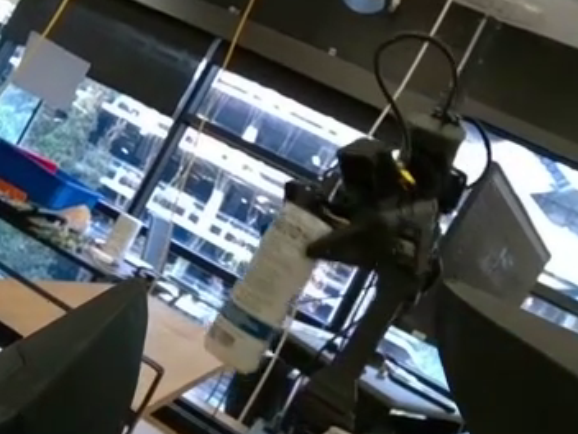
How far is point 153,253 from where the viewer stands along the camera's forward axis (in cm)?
296.1

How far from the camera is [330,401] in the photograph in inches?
29.36

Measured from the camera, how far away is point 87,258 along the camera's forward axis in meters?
2.064

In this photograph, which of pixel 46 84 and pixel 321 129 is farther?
pixel 321 129

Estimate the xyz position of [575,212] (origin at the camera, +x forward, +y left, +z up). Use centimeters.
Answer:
(338.3, -172.1, 2.7)

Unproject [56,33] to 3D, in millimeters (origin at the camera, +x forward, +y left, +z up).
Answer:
(3609, 1657, 1304)

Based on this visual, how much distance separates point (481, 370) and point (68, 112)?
3893 mm

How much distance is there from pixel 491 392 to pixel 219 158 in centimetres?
350.6

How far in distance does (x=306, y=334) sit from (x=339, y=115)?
2.471m

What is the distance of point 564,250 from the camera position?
3377mm

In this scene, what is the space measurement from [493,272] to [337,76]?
242.8 cm

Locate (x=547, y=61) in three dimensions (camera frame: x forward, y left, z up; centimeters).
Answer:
(337.3, -156.4, 94.8)

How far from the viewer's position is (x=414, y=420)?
1191 mm

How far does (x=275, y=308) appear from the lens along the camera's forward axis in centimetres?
47.8

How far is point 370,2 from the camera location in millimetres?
3241

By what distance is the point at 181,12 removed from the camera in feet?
11.601

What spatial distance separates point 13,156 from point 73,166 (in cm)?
114.2

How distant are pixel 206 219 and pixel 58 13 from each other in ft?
5.951

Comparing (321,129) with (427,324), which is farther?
(321,129)

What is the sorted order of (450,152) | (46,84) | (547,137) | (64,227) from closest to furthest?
(450,152) → (64,227) → (46,84) → (547,137)

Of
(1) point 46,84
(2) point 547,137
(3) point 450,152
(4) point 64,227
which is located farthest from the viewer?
(2) point 547,137

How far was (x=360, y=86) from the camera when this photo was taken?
3.435 m

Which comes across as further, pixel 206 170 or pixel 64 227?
pixel 206 170
